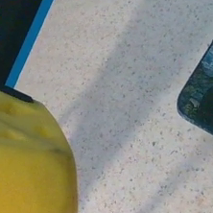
the point at (185, 177) range from camera (mm): 318
the point at (2, 95) observed depth (mm): 104
range to the point at (54, 176) (mm): 76
measured distance the point at (104, 117) to the point at (54, 176) (mm): 358
